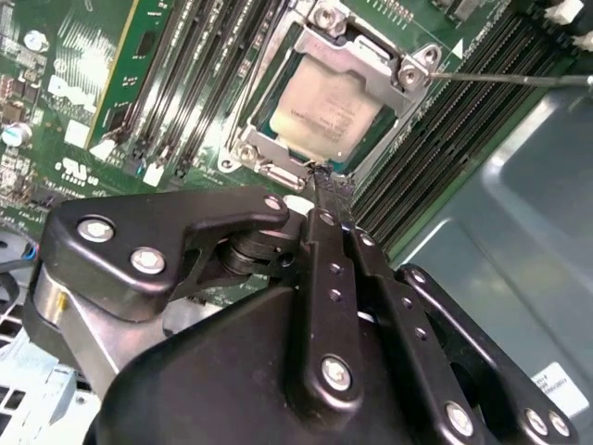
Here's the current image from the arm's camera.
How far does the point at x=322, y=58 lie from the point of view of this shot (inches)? It's 6.2 inches away.
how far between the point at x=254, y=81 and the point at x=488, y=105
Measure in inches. It's about 4.5 inches.
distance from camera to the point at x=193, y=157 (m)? Maybe 0.183 metres.
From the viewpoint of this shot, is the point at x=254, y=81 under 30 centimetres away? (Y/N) Y.
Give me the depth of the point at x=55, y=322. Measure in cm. Close to 7.4 centimetres.
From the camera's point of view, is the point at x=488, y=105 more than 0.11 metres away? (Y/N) Y.
